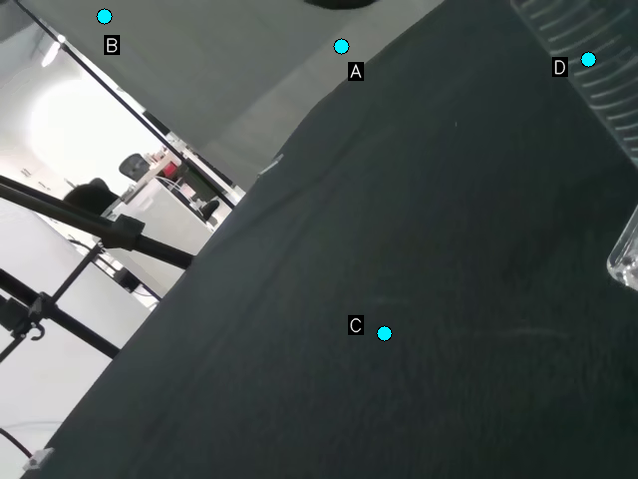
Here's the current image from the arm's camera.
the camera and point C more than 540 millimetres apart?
no

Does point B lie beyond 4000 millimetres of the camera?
no

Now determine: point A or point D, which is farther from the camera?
point A

